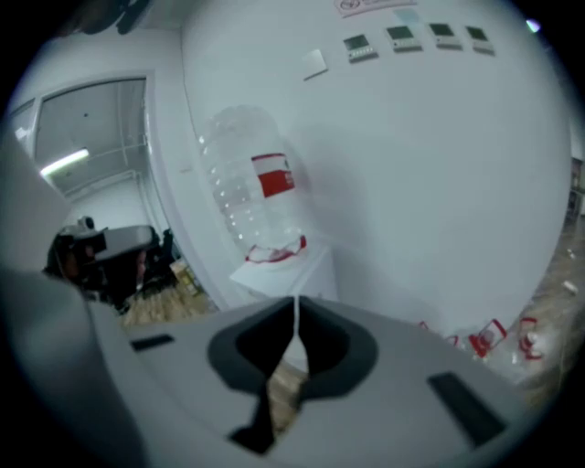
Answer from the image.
From the lens, pixel column 223, row 244 is about 106.2 centimeters away.
From the lens, pixel column 384, row 222 is about 37.8 centimeters away.
From the lens, pixel column 408, row 301 is about 41.1 centimeters away.
From the lens, pixel column 181, row 243 is about 82.7 centimeters away.
